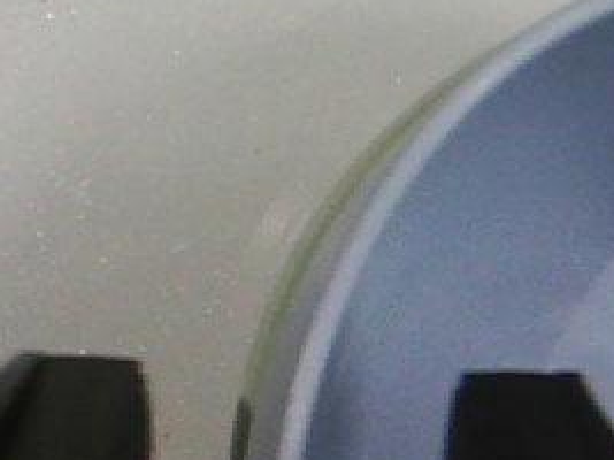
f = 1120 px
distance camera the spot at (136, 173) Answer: Maybe 200 millimetres.
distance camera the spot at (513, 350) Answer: Maybe 183 millimetres.
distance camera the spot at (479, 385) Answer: Maybe 112 millimetres.
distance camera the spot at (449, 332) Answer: Maybe 177 millimetres.
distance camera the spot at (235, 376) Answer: Maybe 201 millimetres.
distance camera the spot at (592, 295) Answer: Maybe 188 millimetres.
